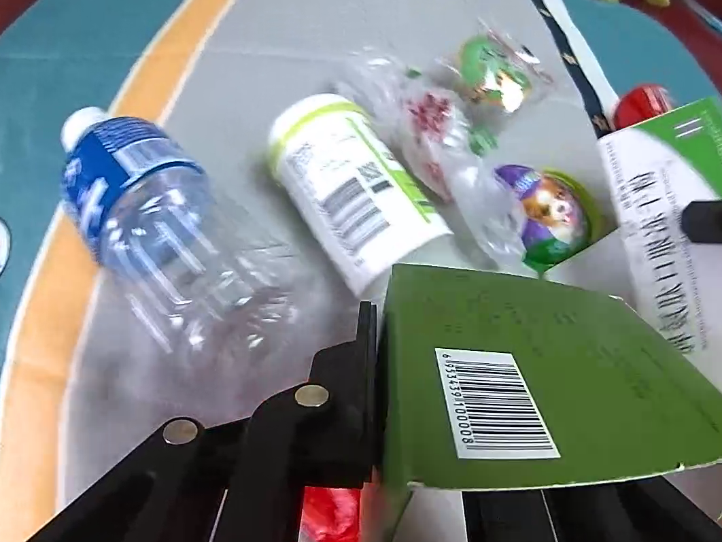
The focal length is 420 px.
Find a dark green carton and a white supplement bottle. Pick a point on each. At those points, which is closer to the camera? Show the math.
Dark green carton: pixel (534, 381), depth ≈ 7.4 cm
White supplement bottle: pixel (351, 191), depth ≈ 17.1 cm
Comparison: 7.4 < 17.1
Answer: dark green carton
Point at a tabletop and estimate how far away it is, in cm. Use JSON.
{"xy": [52, 55], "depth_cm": 27.8}
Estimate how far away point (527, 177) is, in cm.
22.0
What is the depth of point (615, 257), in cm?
17.9
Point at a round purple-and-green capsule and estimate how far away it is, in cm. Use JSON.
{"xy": [548, 211], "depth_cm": 20.3}
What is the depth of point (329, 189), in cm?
17.4
